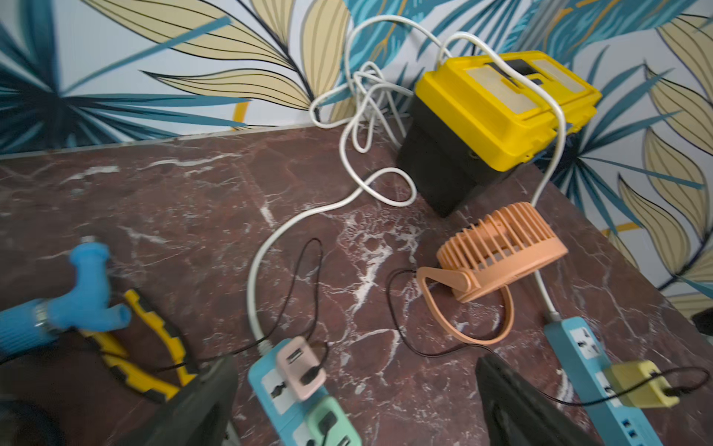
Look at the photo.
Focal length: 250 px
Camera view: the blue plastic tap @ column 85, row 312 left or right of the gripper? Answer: Left, no doubt.
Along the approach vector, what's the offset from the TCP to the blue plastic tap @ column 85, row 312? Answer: 9.9 cm.
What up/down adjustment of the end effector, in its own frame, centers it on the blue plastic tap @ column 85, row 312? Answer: Move the gripper 7.6 cm down.
